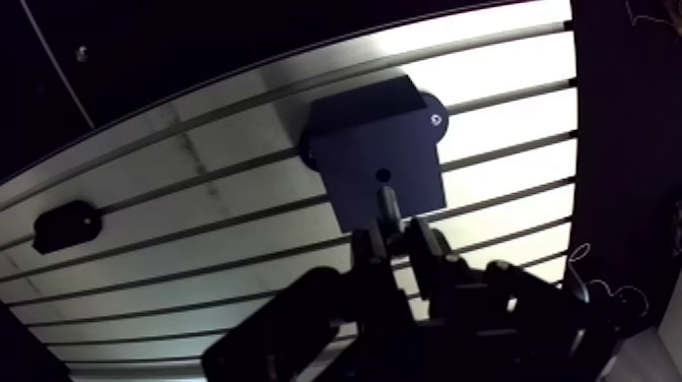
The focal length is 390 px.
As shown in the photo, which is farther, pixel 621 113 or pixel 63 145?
pixel 621 113

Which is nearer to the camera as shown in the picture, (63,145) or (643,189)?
(63,145)

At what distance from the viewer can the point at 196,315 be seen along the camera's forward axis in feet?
1.411

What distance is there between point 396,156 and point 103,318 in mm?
453

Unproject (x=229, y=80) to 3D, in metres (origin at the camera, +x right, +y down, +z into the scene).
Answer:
(-0.072, -0.086, 0.278)

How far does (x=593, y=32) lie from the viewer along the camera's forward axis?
1.114m

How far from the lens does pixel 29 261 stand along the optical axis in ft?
1.290

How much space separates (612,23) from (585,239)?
105.7 centimetres

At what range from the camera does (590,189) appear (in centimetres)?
149.0

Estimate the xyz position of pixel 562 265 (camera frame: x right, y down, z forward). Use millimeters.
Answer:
(272, 81, 383)

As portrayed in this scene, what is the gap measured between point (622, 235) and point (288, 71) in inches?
83.43

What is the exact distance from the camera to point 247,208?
34.3 centimetres

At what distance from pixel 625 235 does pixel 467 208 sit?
6.449 ft

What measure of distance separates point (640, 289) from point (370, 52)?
2657 millimetres

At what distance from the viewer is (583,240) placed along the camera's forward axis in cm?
164.1

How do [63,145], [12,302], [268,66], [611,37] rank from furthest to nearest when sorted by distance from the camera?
1. [611,37]
2. [12,302]
3. [63,145]
4. [268,66]

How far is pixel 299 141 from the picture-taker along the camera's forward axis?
0.992 ft

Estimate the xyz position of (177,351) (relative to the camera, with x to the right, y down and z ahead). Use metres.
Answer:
(-0.204, 0.214, 0.476)

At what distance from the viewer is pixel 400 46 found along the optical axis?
10.39 inches

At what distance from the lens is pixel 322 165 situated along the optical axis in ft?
0.781

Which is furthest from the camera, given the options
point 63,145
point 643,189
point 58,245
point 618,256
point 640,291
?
point 640,291

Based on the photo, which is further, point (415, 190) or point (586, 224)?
point (586, 224)

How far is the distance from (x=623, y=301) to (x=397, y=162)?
8.574ft
